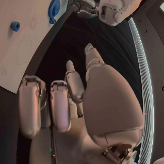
**Question:** Taking depth into account, what's the distance between the gear at (54, 7) and the point at (62, 45)? (in centimetres)
**Answer:** 45.9

**Question:** Quick one: depth of the gear at (54, 7)? (in centimetres)
**Answer:** 16.7

**Question:** What is the depth value of the point at (126, 55)? (in centimetres)
**Answer:** 109.6

**Question:** Checking: how far is the point at (126, 55) from the point at (135, 78)? (in centimetres)
**Answer:** 40.1

**Question:** Find the depth of the point at (62, 45). (in centimetres)
**Answer:** 61.0

**Question:** Measure how far the point at (72, 30) and the point at (48, 7) are from each other. (in centimetres)
**Answer:** 62.7

**Question:** What's the depth of the point at (131, 74) in this frame? (in centimetres)
**Answer:** 100.7

